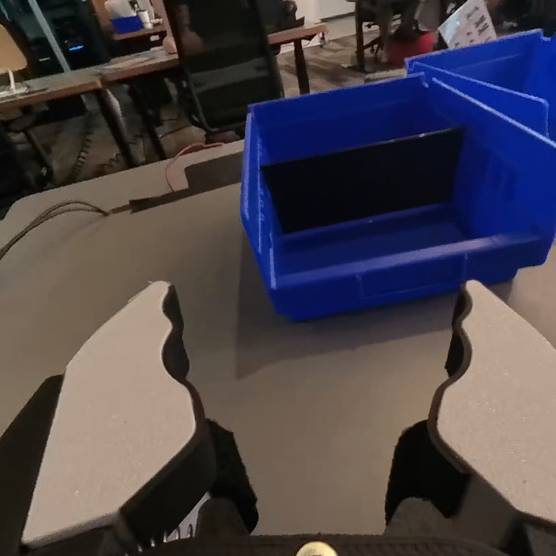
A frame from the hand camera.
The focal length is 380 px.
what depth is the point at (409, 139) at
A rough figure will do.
0.35 m
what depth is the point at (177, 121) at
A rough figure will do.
3.94 m
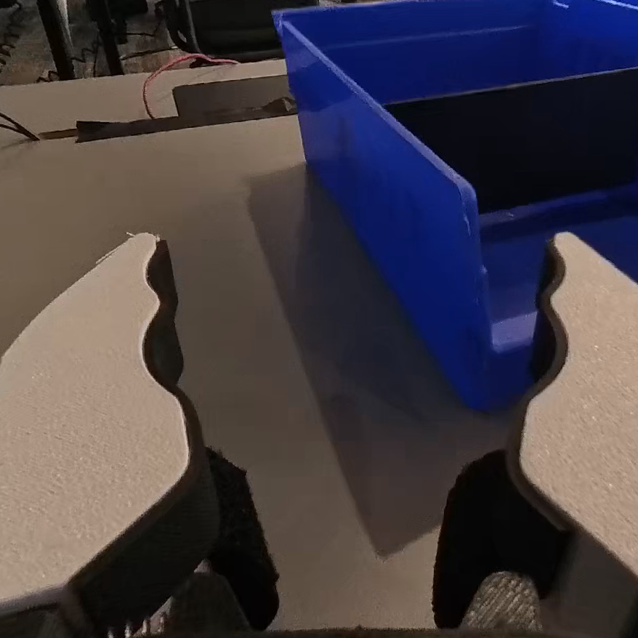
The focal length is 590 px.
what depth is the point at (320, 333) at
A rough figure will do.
0.27 m
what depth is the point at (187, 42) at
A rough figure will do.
2.00 m
